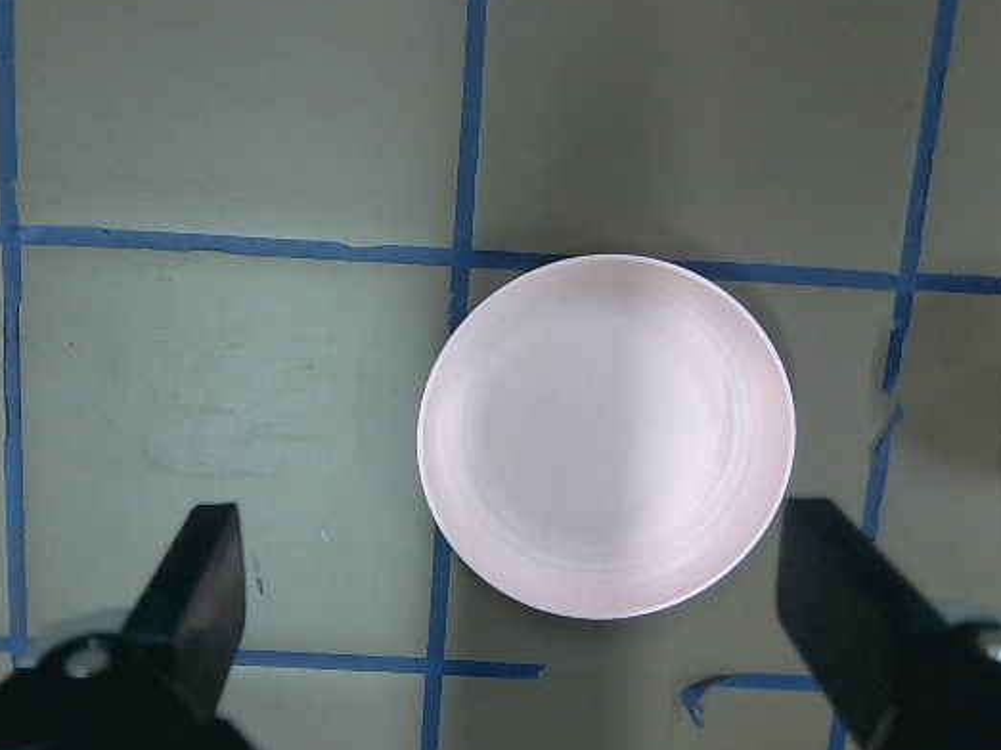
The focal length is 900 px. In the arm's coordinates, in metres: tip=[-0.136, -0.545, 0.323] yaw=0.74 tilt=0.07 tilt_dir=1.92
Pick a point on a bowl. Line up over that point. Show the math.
Bowl: at (605, 433)
Going straight down, the gripper lands at: (463, 297)
Offset right in the picture: about 0.076 m
Offset up in the picture: about -0.077 m
Picture right, in the arm's axes = (cos(yaw), sin(yaw)) = (cos(0.74), sin(0.74)) = (0.738, 0.674)
Picture up, in the arm's axes = (-sin(yaw), cos(yaw)) = (-0.674, 0.738)
Move = offset right * picture right + offset up * picture up = 0.076 * (0.738, 0.674) + (-0.077) * (-0.674, 0.738) = (0.108, -0.006) m
New position = tip + move = (-0.136, -0.545) + (0.108, -0.006) = (-0.028, -0.551) m
Length of the move = sqrt(0.108^2 + (-0.006)^2) = 0.108 m
Lined up before moving (within 0.02 m)? 0.108 >= 0.02, so no
